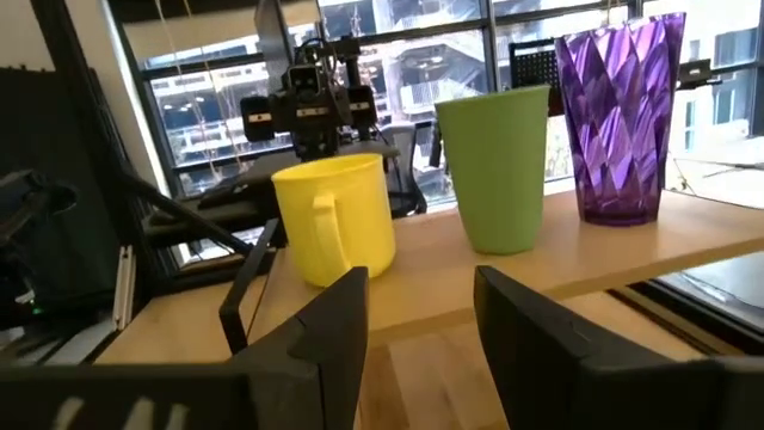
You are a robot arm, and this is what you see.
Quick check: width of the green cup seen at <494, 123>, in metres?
0.068m.
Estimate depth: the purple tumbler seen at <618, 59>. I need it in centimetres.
29.0cm.
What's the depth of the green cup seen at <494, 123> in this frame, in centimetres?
26.8cm.
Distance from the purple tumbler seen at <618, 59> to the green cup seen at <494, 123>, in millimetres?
116mm.
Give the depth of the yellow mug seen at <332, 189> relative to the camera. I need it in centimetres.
26.3cm.
